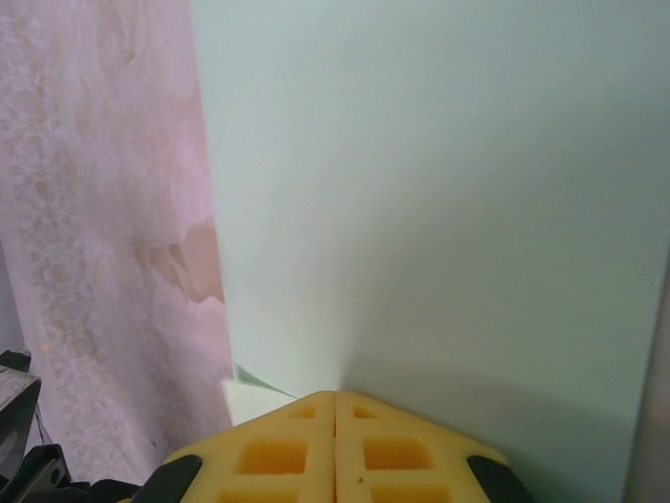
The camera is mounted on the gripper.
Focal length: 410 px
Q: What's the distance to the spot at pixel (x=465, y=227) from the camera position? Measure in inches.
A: 2.6 in
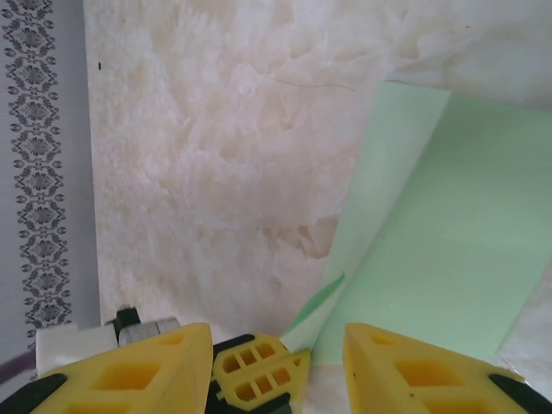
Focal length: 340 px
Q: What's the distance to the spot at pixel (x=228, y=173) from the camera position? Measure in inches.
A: 10.8 in
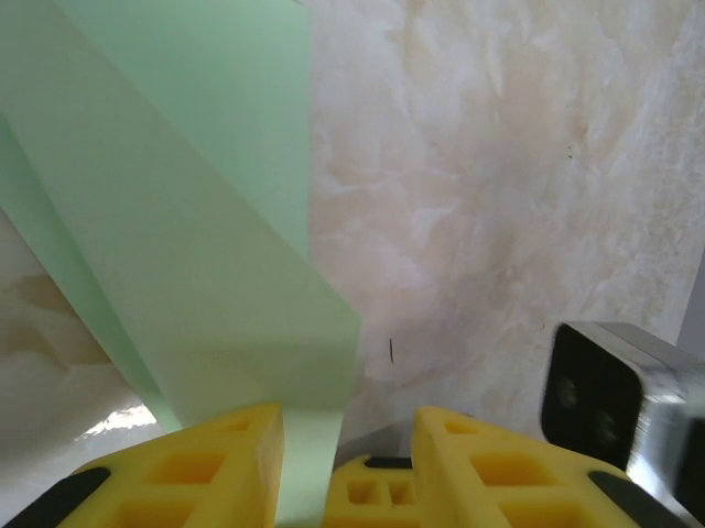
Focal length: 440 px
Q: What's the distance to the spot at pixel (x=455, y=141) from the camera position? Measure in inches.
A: 6.0 in
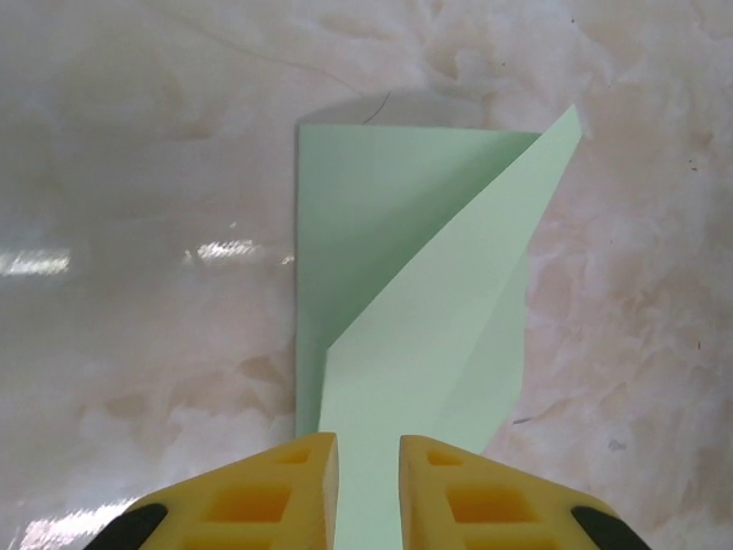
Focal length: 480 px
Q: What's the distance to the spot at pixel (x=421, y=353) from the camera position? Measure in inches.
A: 5.6 in
